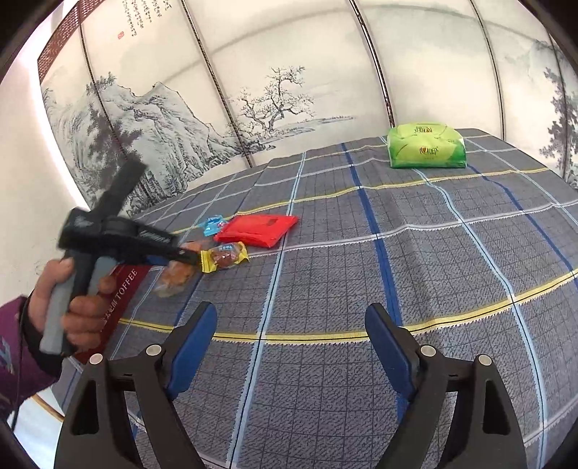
### Sorting by position in the frame with the highest in the image listed first, which of the green packet at pixel (414, 145) or the red pack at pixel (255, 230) comes first? Return JSON.
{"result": "the green packet"}

### Facing the camera, which way do I nudge the green packet at pixel (414, 145) so it gets nearer the red pack, my right or left? Return JSON.
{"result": "right"}

### Looking from the bottom of the picture upward, is the red pack seen earlier than the green packet at pixel (414, 145)? Return JSON.
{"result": "yes"}

### Swiping on a touchscreen showing this image from the green packet at pixel (414, 145) straight over to the red pack, would the swipe go right or left? Return JSON.
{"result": "left"}

